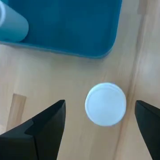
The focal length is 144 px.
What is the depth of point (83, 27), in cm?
20.1
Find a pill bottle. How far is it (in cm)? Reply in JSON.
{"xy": [105, 104], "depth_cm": 12.6}
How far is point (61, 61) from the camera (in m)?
0.207
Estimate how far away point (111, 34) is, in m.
0.194
